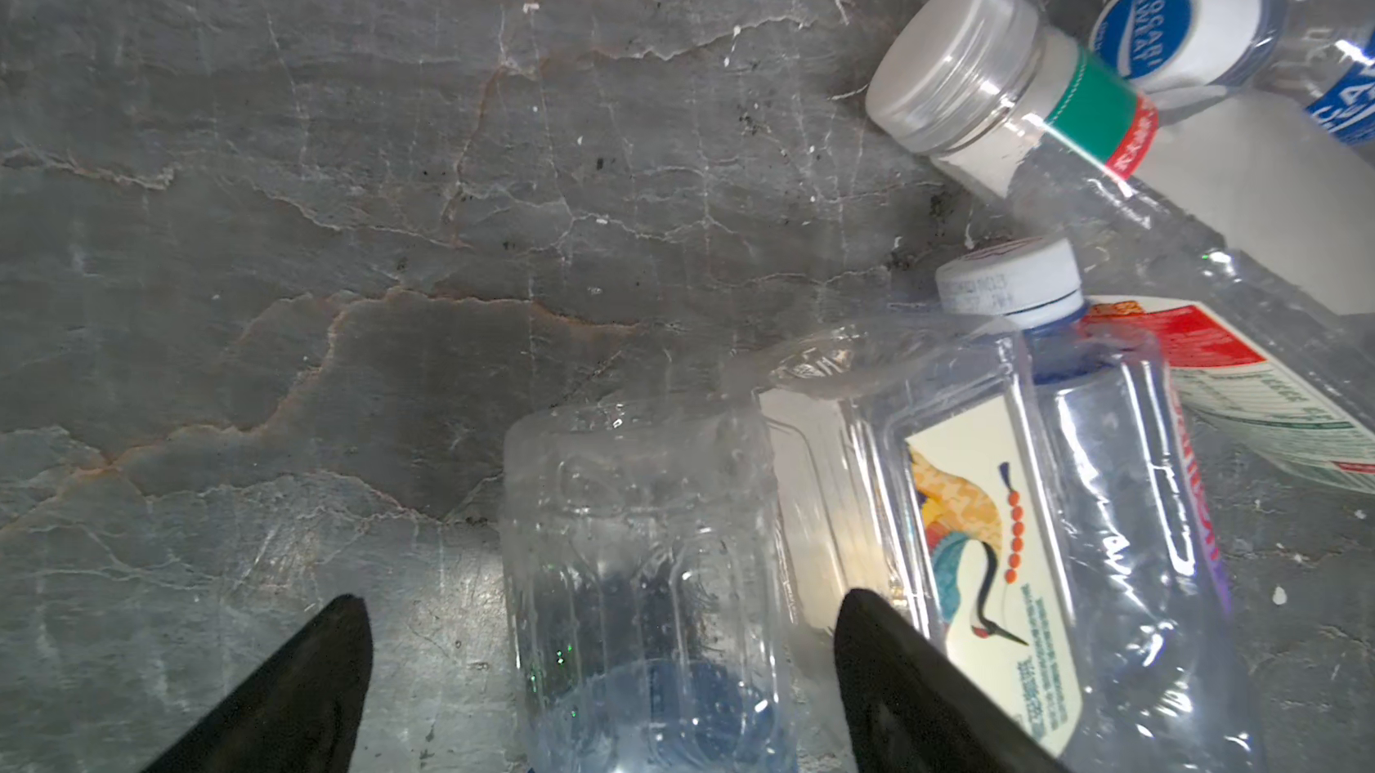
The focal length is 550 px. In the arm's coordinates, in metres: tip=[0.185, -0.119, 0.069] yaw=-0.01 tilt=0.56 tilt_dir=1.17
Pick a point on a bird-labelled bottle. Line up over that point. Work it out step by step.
Bird-labelled bottle: at (1165, 744)
Where the gripper would land: (550, 522)
Gap right in the picture ≈ 0.150 m
Gap up in the picture ≈ -0.048 m
Picture right, in the arm's axes = (cos(yaw), sin(yaw)) = (cos(-0.01), sin(-0.01)) = (1.000, -0.010)
Picture up, in the arm's axes = (-sin(yaw), cos(yaw)) = (0.010, 1.000)
Move = gap right × picture right + gap up × picture up = 0.150 × (1.000, -0.010) + (-0.048) × (0.010, 1.000) = (0.150, -0.050) m
Target = tip + move = (0.185, -0.119) + (0.150, -0.050) = (0.335, -0.169) m
Length of the move = √(0.150² + (-0.050)²) = 0.158 m
Already lined up (within 0.02 m)? 0.158 ≥ 0.02, so no
